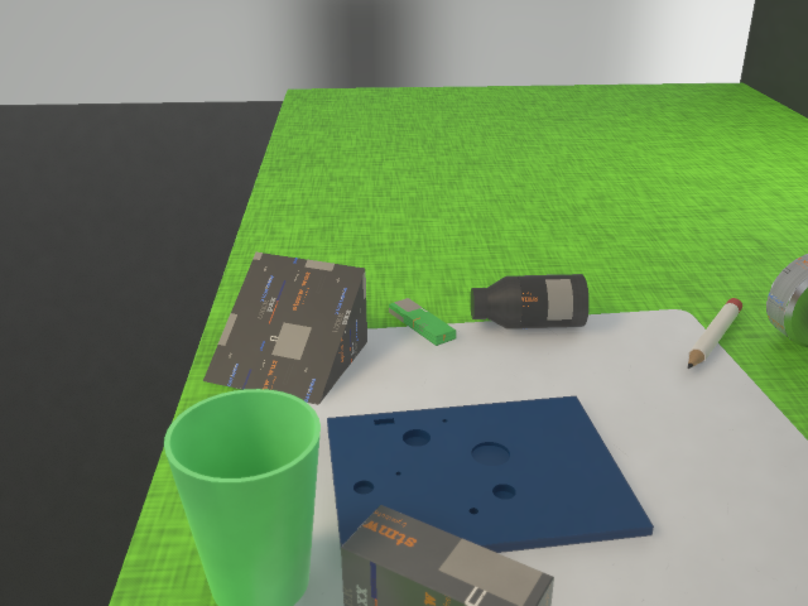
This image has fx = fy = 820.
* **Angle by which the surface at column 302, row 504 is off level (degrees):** 83
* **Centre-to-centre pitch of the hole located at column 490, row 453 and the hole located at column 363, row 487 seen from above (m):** 0.099
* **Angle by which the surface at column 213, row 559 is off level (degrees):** 83
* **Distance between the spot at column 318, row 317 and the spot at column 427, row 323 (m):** 0.113
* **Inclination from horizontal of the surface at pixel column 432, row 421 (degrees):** 0
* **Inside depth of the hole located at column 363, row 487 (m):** 0.005
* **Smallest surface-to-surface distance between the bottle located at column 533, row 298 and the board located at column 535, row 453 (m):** 0.110
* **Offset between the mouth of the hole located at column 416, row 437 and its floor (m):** 0.007
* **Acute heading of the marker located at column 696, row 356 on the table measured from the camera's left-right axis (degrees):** 55
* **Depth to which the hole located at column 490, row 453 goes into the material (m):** 0.003
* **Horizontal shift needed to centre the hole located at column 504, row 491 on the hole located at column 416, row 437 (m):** 0.085
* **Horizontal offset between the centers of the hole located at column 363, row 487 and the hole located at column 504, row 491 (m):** 0.097
